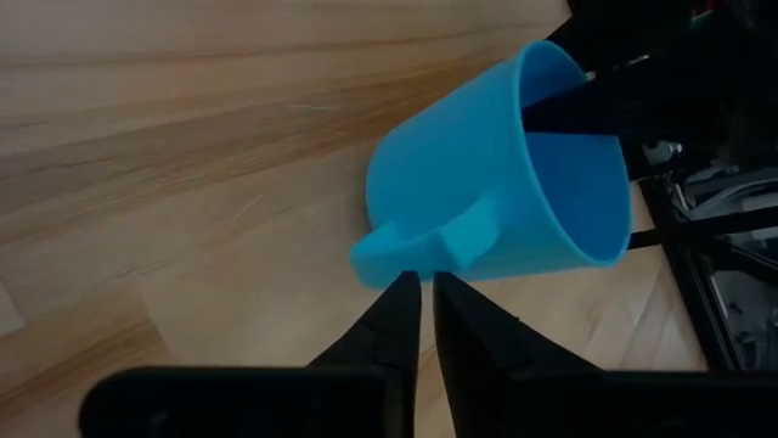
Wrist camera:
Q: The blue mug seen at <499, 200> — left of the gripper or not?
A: no
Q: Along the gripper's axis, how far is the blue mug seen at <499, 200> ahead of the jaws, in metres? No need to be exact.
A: about 0.03m
